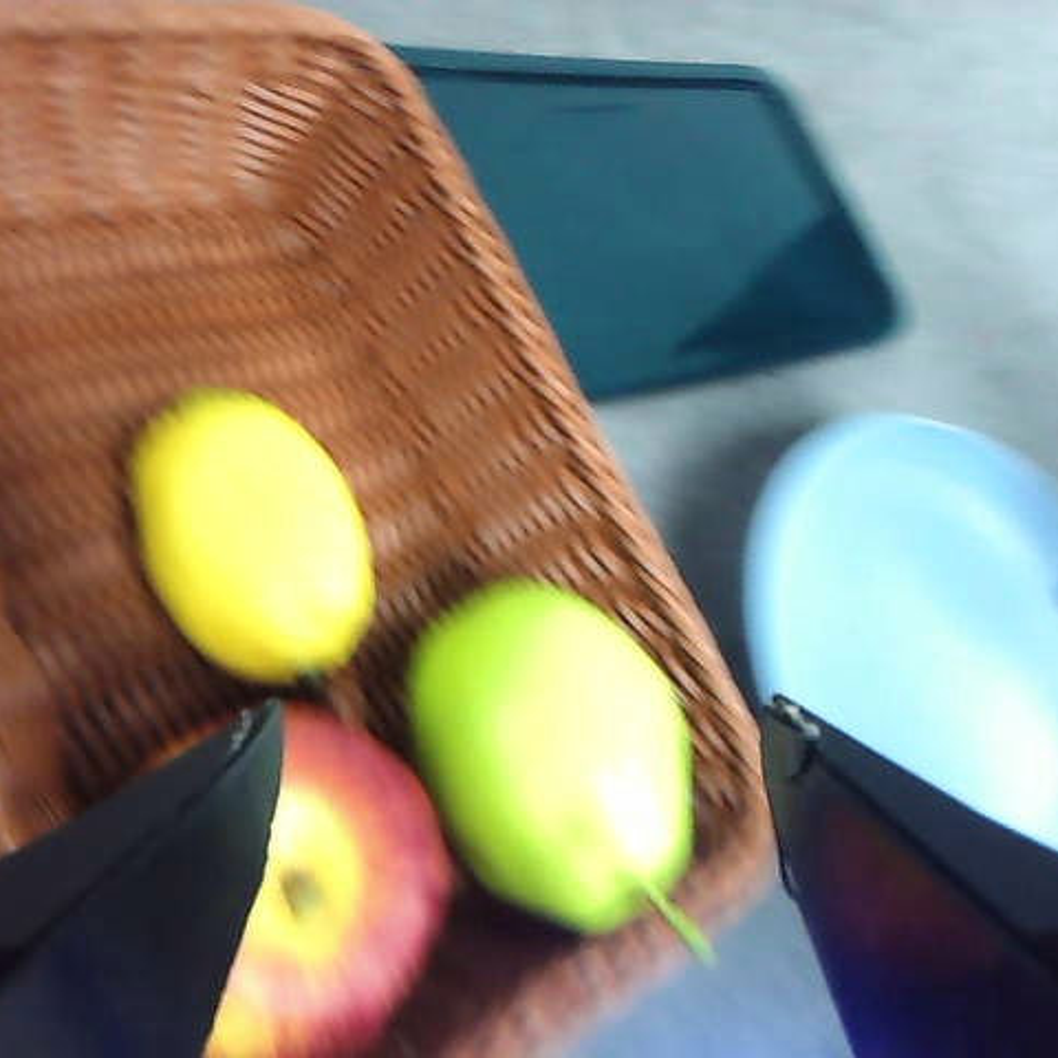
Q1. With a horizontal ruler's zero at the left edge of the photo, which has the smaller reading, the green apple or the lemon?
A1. The lemon.

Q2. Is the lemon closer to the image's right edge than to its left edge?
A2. No.

